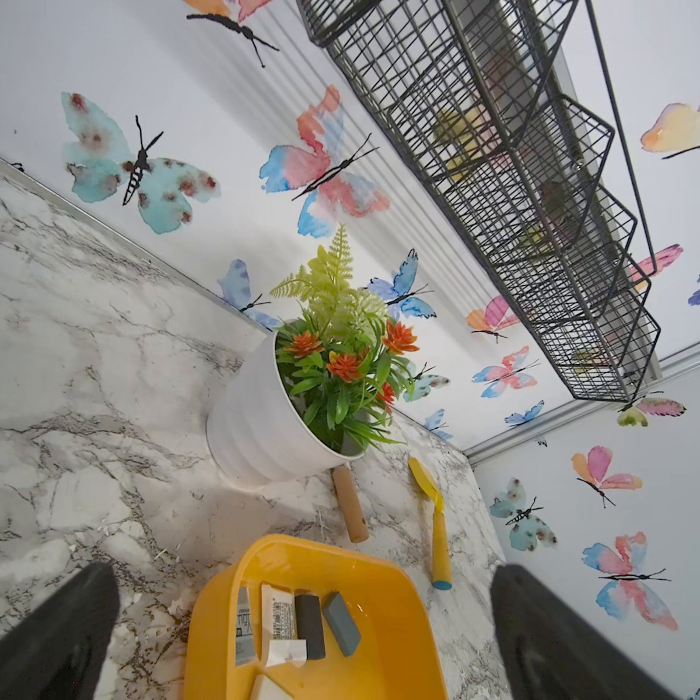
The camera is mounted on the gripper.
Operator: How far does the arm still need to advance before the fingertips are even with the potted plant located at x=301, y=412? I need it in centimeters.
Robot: 20.6
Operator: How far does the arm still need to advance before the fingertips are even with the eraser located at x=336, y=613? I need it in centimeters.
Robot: 16.0
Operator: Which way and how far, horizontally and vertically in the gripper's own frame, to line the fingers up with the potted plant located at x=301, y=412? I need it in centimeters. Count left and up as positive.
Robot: [-0.1, -9.5]
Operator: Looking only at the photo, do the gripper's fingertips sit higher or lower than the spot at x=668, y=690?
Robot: higher
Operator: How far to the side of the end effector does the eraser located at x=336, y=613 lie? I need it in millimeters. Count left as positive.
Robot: -33
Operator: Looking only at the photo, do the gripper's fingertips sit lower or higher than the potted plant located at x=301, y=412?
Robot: lower
